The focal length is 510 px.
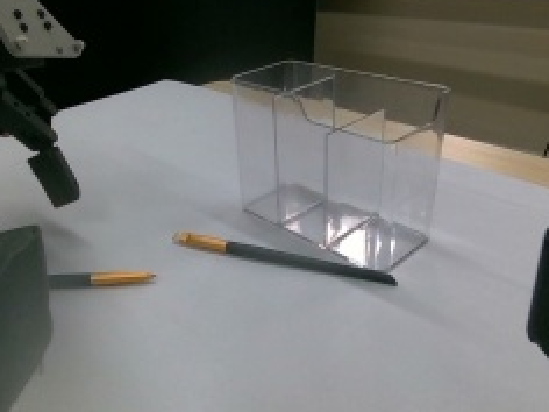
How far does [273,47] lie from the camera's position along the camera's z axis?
1.332 meters

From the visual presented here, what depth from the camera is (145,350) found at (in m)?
0.256

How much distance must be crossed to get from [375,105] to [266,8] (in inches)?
40.96

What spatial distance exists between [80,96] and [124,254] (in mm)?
746

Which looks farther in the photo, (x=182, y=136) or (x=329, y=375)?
(x=182, y=136)

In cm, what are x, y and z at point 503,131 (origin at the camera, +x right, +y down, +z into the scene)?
(66.7, -21.7, 152.2)

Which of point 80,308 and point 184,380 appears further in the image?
point 80,308

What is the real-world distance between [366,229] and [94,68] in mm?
845

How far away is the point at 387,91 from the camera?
31.7 centimetres

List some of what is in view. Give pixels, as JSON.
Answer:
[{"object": "clear divided container", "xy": [343, 154]}]

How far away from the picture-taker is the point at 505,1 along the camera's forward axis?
137.9 cm

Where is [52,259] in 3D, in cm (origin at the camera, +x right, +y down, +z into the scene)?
(-15.1, 3.6, 33.3)

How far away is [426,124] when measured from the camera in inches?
11.10

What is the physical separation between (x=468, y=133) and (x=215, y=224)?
4.621 feet

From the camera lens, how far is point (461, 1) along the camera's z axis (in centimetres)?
145.5

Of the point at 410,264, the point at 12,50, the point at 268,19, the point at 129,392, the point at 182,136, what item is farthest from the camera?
the point at 268,19

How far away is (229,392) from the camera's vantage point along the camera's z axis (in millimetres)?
232

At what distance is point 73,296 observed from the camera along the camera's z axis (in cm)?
29.7
